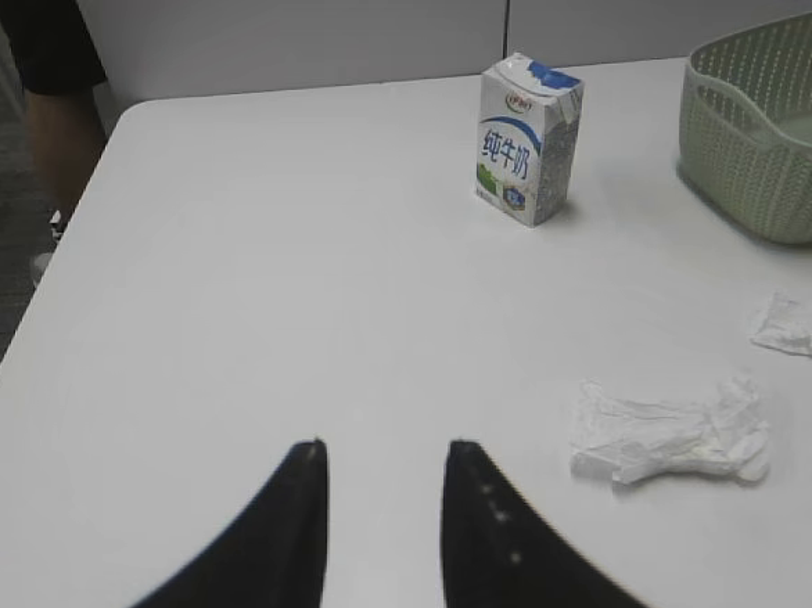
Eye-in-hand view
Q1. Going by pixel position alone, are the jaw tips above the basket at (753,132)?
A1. no

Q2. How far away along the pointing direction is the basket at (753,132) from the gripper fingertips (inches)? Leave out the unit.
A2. 14.1

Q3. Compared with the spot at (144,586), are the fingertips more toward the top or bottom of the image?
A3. top

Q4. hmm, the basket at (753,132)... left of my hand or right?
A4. right

